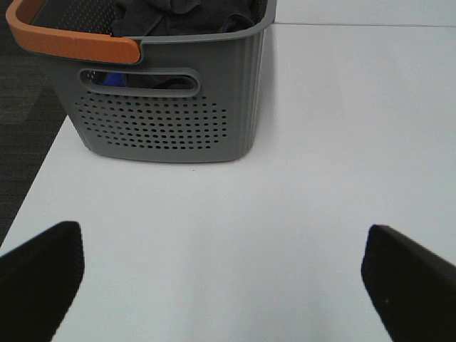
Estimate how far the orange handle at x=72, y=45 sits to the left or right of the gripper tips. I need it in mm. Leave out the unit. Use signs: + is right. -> -137
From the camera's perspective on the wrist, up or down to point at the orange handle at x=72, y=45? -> up
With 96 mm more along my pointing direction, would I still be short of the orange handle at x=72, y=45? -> yep
